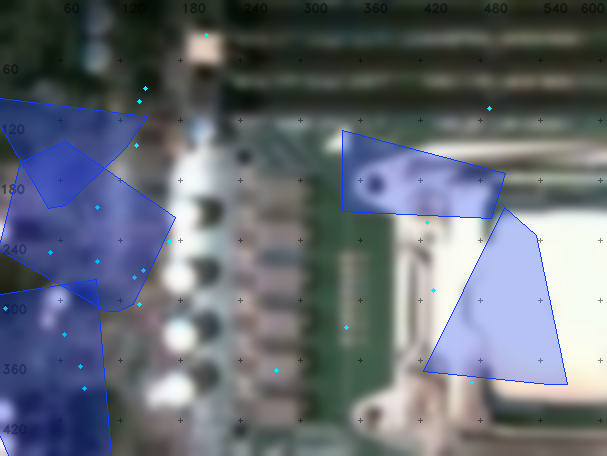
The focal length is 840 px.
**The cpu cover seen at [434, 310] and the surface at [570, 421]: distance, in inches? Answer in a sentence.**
The actual distance between the cpu cover seen at [434, 310] and the surface at [570, 421] is close to 1.6 in.

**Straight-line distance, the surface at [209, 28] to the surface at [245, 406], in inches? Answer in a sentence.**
The distance of the surface at [209, 28] from the surface at [245, 406] is about 3.5 in.

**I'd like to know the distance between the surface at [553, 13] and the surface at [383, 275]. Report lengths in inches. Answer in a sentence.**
The distance separating the surface at [553, 13] and the surface at [383, 275] is roughly 2.9 in.

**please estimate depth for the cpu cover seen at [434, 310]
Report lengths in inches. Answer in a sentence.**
Along the camera's viewing axis, the cpu cover seen at [434, 310] is 7.6 in out.

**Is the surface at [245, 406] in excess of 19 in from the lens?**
No

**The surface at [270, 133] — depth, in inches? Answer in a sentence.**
Along the camera's viewing axis, the surface at [270, 133] is 8.1 in out.

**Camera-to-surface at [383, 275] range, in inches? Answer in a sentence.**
The range from the camera to the surface at [383, 275] is 7.9 in.

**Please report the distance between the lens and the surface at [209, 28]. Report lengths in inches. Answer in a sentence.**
The picture puts the surface at [209, 28] at a depth of 7.6 in.

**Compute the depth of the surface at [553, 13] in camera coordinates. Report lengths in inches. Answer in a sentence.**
The distance between the lens and the surface at [553, 13] is 7.4 in.

